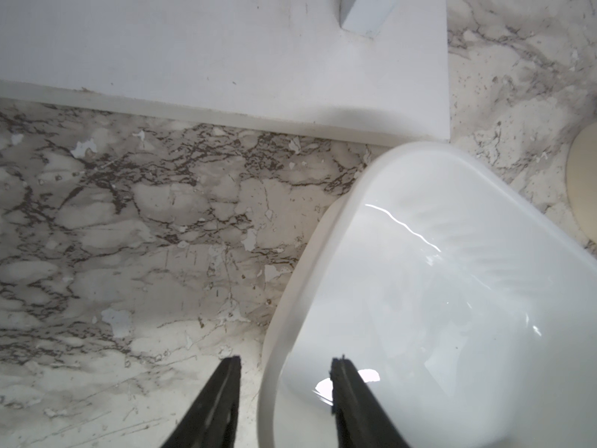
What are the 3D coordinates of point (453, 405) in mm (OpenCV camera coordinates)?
(113, 125, 188)

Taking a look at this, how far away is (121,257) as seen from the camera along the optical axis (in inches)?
5.23

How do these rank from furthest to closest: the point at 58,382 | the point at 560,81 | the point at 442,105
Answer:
the point at 560,81 > the point at 442,105 > the point at 58,382

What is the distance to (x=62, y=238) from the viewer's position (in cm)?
12.5

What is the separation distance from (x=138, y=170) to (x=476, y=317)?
25.3cm

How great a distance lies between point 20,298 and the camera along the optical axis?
0.118 m

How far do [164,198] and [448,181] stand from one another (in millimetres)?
159

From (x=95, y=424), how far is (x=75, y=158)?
0.132m

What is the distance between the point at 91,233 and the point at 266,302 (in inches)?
4.10

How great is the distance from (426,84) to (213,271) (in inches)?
7.30

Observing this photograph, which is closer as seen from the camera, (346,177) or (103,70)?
(103,70)

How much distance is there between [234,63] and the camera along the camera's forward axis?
14.2cm

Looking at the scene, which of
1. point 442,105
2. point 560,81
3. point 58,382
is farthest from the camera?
point 560,81

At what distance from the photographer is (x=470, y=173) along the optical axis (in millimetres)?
133

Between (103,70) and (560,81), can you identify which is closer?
(103,70)

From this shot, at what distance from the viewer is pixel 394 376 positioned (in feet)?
0.576

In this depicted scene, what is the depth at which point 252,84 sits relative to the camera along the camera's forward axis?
14.5 cm

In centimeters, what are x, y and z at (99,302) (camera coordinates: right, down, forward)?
(-10.7, 4.0, 12.8)

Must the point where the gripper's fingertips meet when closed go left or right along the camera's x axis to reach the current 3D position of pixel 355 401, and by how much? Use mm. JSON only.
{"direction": "right", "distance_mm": 21}

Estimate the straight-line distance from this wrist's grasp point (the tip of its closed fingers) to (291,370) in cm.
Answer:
6.9

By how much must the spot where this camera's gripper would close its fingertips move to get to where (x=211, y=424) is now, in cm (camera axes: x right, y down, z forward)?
(-1.8, -0.2, -3.0)

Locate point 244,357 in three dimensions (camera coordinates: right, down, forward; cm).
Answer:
(-3.3, 7.6, 14.9)

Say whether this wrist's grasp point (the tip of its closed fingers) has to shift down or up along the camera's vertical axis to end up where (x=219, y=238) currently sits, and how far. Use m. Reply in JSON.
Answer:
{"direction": "up", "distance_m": 0.044}

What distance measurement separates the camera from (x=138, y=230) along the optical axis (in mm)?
136

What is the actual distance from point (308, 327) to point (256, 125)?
0.401ft

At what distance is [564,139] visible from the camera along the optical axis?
0.254m

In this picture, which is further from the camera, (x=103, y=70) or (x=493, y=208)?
(x=493, y=208)
